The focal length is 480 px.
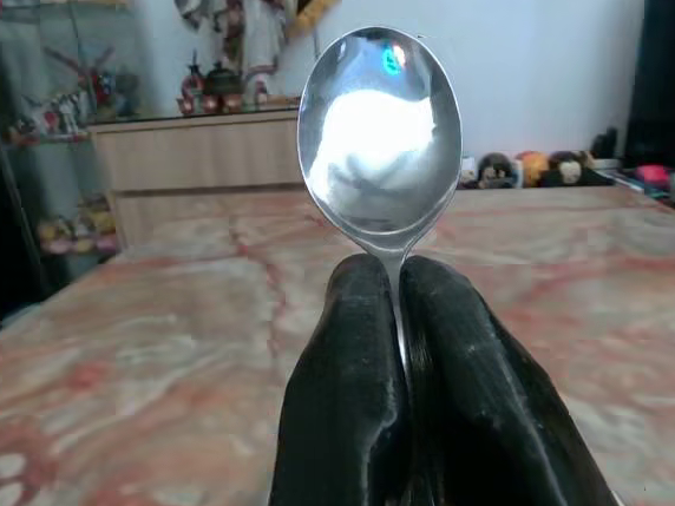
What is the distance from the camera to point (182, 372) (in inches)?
16.93

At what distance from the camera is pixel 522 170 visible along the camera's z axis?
4.820ft

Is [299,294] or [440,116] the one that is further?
[299,294]

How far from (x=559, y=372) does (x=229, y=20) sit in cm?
126.3

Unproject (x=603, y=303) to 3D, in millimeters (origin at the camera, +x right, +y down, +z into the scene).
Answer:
(277, 53, 490)

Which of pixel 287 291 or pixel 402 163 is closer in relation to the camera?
pixel 402 163

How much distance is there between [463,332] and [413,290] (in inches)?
0.71

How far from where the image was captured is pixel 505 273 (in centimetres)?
57.5

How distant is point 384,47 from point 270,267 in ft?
1.784

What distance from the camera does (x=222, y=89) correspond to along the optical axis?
1155 mm

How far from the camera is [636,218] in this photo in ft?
2.484

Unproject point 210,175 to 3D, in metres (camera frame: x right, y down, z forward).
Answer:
(-0.310, -0.190, 1.149)

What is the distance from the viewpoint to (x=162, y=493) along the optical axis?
1.004ft

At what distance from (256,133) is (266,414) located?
2.752ft

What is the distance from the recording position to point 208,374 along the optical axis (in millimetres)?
423

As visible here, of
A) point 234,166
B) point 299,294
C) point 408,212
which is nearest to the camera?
point 408,212

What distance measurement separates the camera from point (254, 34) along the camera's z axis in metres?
1.301

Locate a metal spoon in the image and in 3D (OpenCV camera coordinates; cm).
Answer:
[380,140], at (1.0, -2.7, 11.4)
